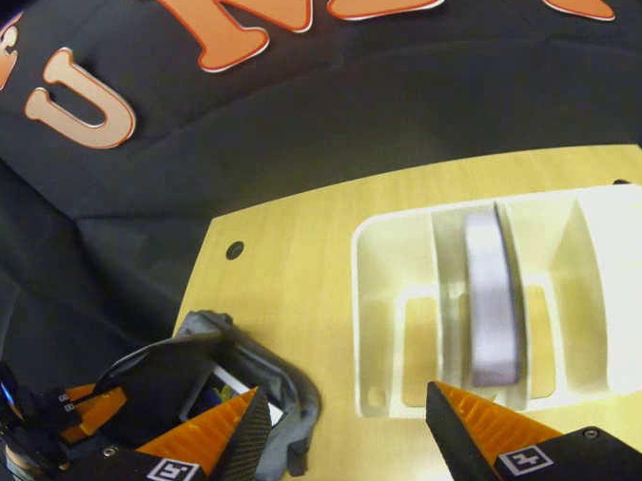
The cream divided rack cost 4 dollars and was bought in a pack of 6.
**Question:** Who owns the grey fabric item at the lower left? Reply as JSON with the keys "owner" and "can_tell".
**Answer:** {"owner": null, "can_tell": false}

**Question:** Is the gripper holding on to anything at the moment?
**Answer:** No, nothing is held between its open fingers.

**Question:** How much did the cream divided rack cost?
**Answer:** The cream divided rack cost 4 dollars.

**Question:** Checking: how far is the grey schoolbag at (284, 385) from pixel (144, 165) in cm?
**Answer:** 62.2

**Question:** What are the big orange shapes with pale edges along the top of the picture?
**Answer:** Letters on a black backdrop

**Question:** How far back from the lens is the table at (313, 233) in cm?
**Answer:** 65.0

